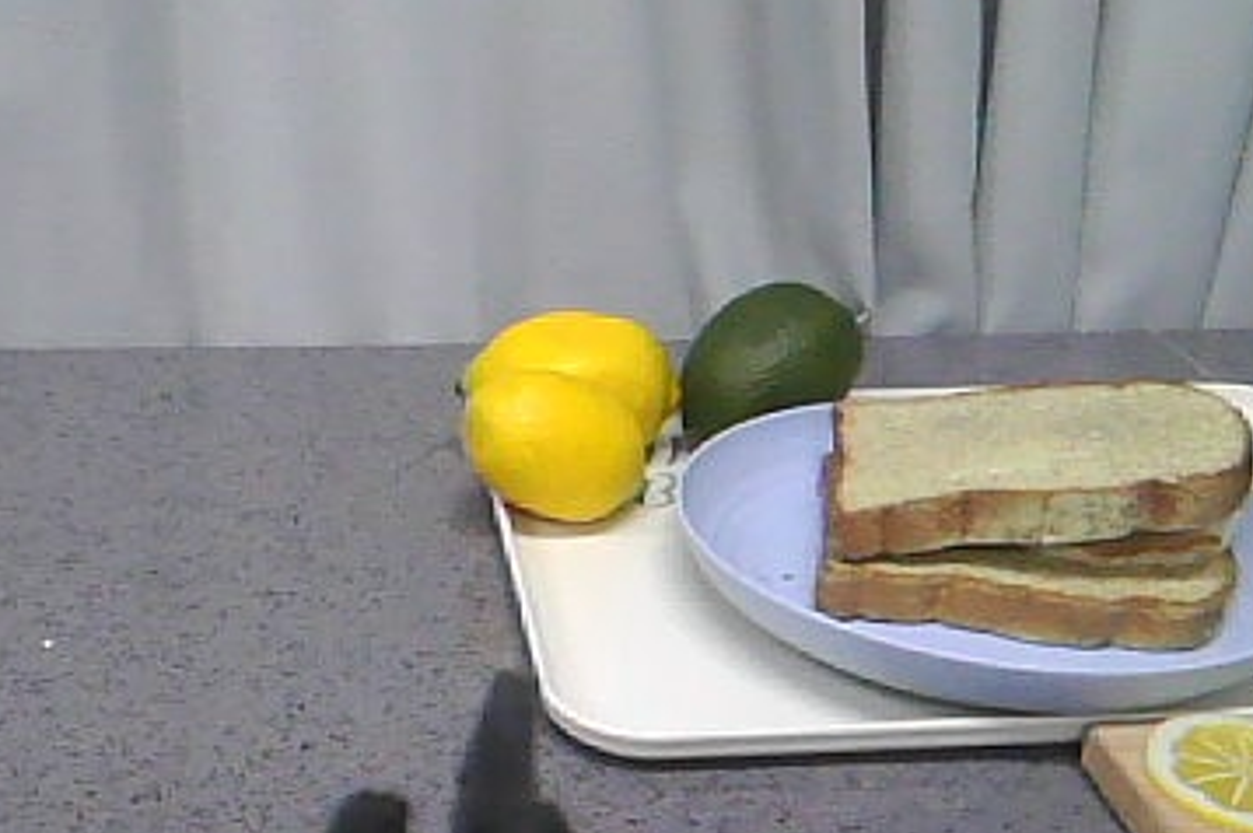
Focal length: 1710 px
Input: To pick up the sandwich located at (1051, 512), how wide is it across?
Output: 130 mm
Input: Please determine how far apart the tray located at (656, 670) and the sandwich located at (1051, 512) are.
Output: 141 mm
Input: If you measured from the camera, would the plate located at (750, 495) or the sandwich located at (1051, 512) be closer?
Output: the sandwich
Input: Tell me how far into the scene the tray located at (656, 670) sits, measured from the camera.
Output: 581 mm
